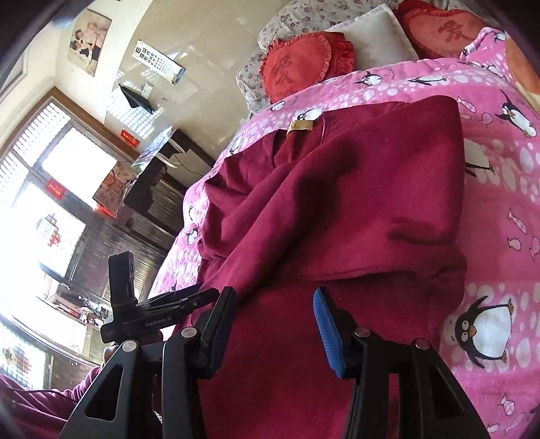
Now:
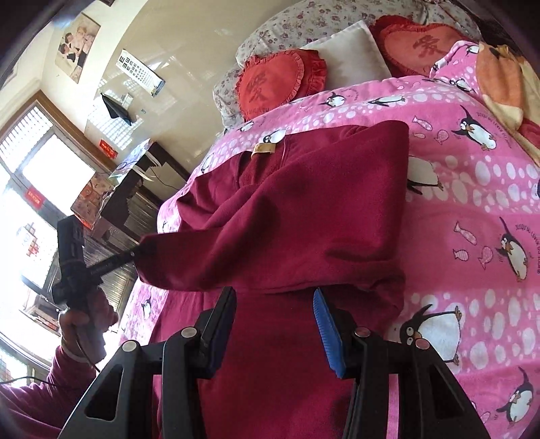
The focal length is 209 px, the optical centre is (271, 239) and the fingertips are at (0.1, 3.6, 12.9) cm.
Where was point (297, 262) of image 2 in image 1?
[347, 246]
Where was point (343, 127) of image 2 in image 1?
[386, 103]
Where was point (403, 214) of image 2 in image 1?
[463, 195]
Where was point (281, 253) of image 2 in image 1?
[328, 236]
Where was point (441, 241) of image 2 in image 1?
[496, 229]
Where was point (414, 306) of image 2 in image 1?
[470, 297]
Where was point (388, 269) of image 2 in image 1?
[451, 255]
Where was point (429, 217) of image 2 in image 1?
[482, 202]
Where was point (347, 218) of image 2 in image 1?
[405, 197]
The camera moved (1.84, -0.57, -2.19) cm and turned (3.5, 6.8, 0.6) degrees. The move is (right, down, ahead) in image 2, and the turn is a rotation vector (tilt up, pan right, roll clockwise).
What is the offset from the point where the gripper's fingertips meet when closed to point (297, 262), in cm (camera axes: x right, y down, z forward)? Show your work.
In image 1: (347, 246)
Lens distortion: too large to triangulate
Depth by eye: about 17.7 cm
Right of the camera = (x - centre x) * depth / focal length = (297 - 271) * 17.7 / 209 = 2.2 cm
Down from the camera = (y - centre y) * depth / focal length = (262 - 239) * 17.7 / 209 = 1.9 cm
From the fingertips = (right, down, depth) - fingertips = (2.2, 1.9, 17.7) - (0.1, 3.6, 12.9) = (2.1, -1.7, 4.8) cm
Between the fingers? no
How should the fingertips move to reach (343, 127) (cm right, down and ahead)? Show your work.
In image 1: (386, 103)
Lens distortion: too large to triangulate
Depth by eye: about 20.5 cm
Right of the camera: about 8.3 cm
Down from the camera: about -13.0 cm
From the fingertips = (right, down, depth) - fingertips = (8.3, -13.0, 20.5) - (0.1, 3.6, 12.9) = (8.2, -16.6, 7.6) cm
Between the fingers? no
